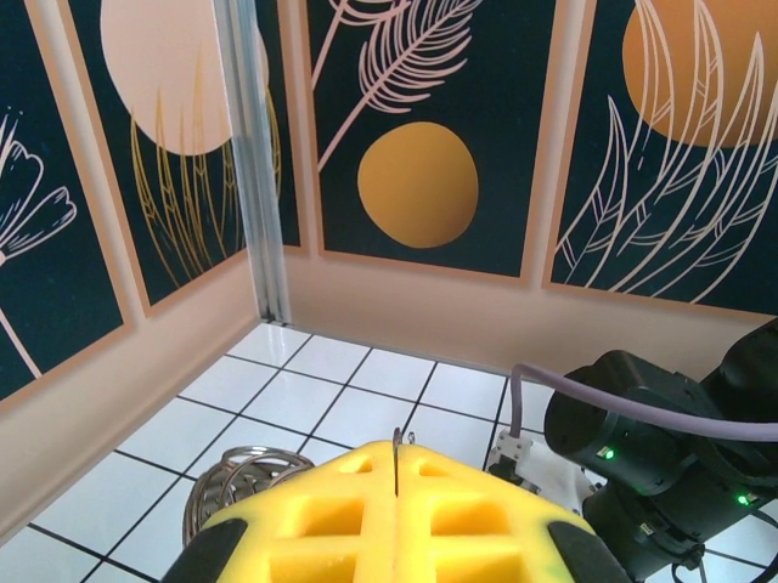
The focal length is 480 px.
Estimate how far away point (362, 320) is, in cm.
81.1
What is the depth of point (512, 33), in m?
0.552
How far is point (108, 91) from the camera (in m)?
0.503
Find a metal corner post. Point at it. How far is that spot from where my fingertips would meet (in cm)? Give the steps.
Where the fingertips would meet: at (393, 469), depth ~ 9.4 cm
Metal corner post: at (236, 23), depth ~ 63.5 cm
Forward = object depth - fingertip depth = 63.5 - 9.4 = 54.1 cm
Right of the fingertips ~ -20.2 cm
Down from the fingertips ~ -39.5 cm
Total distance = sqrt(forward**2 + right**2 + down**2) = sqrt(54.1**2 + (-20.2)**2 + (-39.5)**2) = 70.0 cm
